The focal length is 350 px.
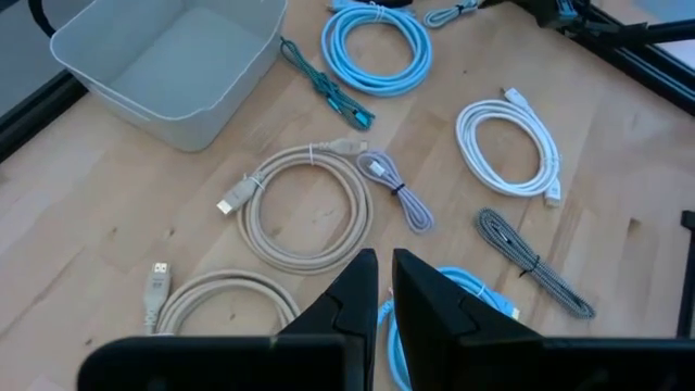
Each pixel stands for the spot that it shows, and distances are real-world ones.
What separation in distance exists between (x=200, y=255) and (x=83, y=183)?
0.448 feet

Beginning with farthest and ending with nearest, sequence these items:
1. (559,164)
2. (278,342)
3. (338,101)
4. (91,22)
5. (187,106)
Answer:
(559,164)
(338,101)
(187,106)
(91,22)
(278,342)

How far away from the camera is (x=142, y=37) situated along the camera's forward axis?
38.2cm

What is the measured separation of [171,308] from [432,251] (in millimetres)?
271

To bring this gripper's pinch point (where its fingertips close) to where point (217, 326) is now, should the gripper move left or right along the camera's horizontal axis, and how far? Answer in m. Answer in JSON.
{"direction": "left", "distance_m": 0.133}

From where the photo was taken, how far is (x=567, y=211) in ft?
1.489

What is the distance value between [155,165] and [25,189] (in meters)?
0.114

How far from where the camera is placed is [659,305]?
435mm

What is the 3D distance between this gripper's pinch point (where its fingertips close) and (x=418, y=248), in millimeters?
294

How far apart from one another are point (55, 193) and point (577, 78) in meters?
0.694

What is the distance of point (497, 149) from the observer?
46.3cm

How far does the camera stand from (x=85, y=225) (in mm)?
331

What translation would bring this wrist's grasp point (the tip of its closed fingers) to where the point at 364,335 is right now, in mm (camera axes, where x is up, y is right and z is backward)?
(-4, -8, 49)

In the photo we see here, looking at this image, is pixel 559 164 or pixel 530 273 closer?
pixel 530 273

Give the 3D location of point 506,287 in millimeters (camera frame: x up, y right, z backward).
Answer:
(-100, 179, -400)

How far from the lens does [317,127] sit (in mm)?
418

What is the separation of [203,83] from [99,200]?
167 millimetres

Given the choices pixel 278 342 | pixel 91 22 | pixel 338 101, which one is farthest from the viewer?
pixel 338 101

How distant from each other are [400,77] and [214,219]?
0.937 feet

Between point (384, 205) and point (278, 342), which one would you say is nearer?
point (278, 342)

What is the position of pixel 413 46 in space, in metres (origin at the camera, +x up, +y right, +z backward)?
(0.209, 0.086, -0.479)

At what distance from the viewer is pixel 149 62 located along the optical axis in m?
0.397

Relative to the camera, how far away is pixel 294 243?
0.366 meters

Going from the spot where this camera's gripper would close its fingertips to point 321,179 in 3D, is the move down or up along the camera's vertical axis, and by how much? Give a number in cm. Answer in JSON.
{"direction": "up", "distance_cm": 4.1}

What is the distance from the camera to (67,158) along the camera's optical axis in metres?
0.348

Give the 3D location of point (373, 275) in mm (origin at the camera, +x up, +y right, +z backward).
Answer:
(-18, 5, -85)

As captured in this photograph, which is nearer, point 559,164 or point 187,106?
point 187,106
